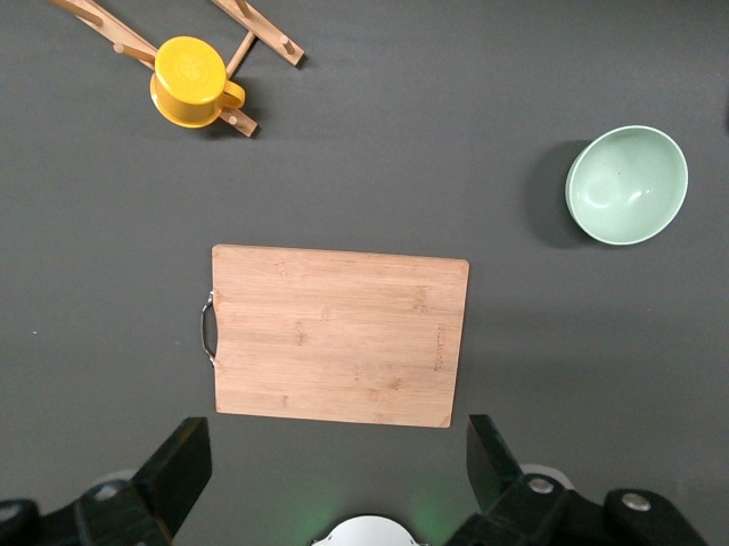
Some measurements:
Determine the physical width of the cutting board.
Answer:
~12.9 inches
